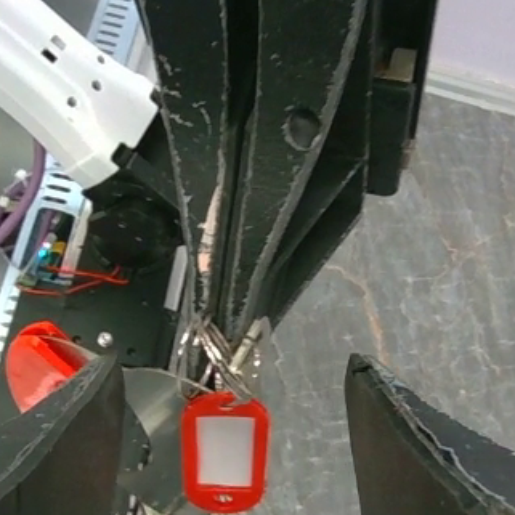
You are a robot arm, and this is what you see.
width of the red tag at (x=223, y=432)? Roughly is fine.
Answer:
2cm
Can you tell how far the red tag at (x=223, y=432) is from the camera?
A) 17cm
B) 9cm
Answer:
A)
